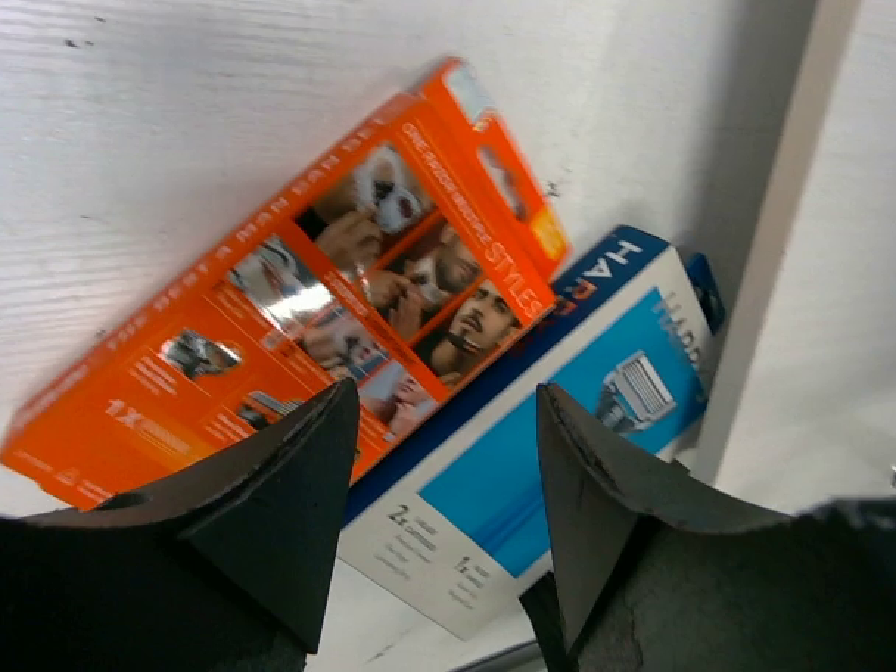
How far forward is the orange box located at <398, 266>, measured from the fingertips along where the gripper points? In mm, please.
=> Close to 63 millimetres.
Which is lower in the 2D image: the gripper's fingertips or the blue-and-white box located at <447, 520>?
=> The blue-and-white box located at <447, 520> is lower in the 2D image.
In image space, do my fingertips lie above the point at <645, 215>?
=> No.
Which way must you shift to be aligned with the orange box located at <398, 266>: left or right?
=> That's left.
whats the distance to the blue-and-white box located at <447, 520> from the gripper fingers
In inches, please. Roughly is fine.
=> About 5 inches straight-line.
